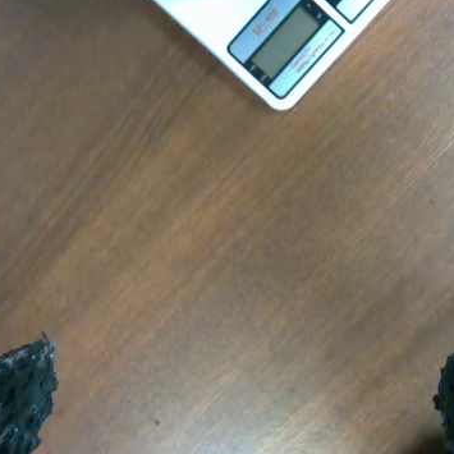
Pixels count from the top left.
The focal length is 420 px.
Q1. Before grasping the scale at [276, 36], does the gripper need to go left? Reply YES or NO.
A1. NO

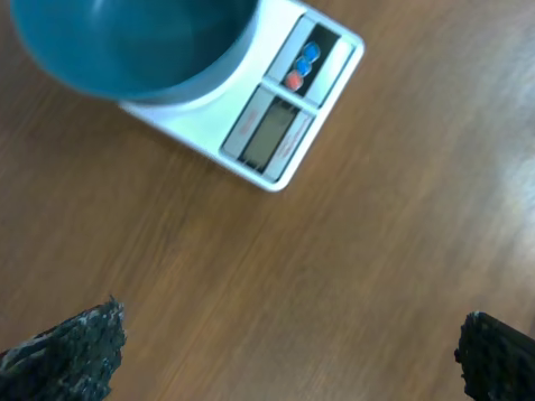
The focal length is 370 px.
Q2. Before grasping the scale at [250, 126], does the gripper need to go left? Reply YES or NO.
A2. YES

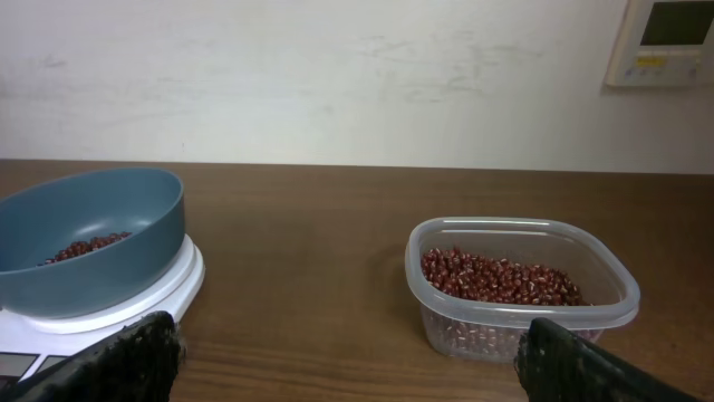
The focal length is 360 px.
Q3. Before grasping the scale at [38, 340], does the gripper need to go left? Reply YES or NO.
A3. YES

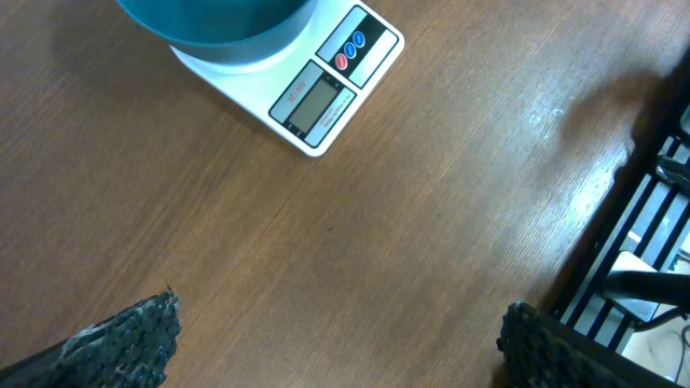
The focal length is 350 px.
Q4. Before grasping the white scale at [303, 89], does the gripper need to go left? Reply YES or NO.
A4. YES

